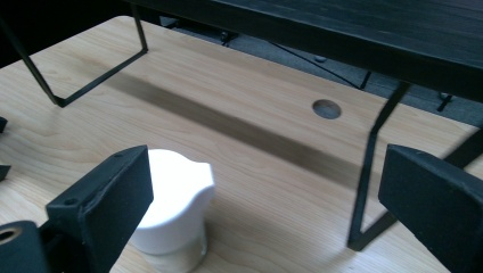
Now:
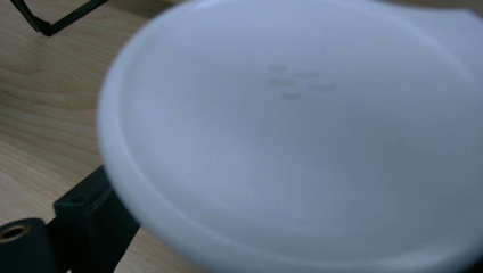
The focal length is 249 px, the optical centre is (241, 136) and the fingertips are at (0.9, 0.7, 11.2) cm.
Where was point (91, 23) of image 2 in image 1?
[92, 98]
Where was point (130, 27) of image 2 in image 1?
[118, 102]
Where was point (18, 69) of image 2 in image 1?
[41, 132]
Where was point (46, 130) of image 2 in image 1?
[59, 175]
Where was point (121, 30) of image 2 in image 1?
[112, 104]
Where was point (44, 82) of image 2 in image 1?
[59, 142]
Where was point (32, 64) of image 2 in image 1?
[50, 128]
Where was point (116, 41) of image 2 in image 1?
[108, 113]
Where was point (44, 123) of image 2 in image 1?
[58, 171]
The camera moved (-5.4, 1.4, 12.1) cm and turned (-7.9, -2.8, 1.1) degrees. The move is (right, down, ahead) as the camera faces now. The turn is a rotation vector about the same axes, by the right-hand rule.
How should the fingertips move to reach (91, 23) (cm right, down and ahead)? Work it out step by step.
Same point in image 1: (92, 98)
Lens distortion: small
Without the rotation = (92, 98) rotated by (7.9, 2.8, -1.1) degrees = (103, 66)
Shift in y = 66 - 23 = 43 px
Pixels from centre = 66 - 136 = -70 px
Depth = (focal length · move down - pixels from centre · move ahead) / shift = (249 · 1.4 - (-70) · 12.1) / 43 = (348.6 - (-847)) / 43 = 1195.6 / 43 = 27.8 cm
Right of the camera ≈ -16.9 cm
Down from the camera ≈ -12.9 cm
From the fingertips = (right, down, depth) - fingertips = (-16.9, -12.9, 27.8) - (0.9, 0.7, 11.2) = (-17.8, -13.6, 16.6) cm
Between the fingers? no
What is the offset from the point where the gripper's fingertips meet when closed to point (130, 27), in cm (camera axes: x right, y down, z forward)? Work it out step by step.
Same point in image 1: (118, 102)
Lens distortion: small
Without the rotation = (118, 102) rotated by (7.9, 2.8, -1.1) degrees = (129, 70)
Shift in y = 70 - 27 = 43 px
Pixels from centre = 70 - 136 = -66 px
Depth = (focal length · move down - pixels from centre · move ahead) / shift = (249 · 1.4 - (-66) · 12.1) / 43 = (348.6 - (-798.6)) / 43 = 1147.2 / 43 = 26.7 cm
Right of the camera = (x - centre x) · depth / focal length = (130 - 241) · 26.7 / 249 = -11.9 cm
Down from the camera = (y - centre y) · depth / focal length = (27 - 136) · 26.7 / 249 = -11.7 cm
From the fingertips = (right, down, depth) - fingertips = (-11.9, -11.7, 26.7) - (0.9, 0.7, 11.2) = (-12.8, -12.4, 15.5) cm
Between the fingers? no
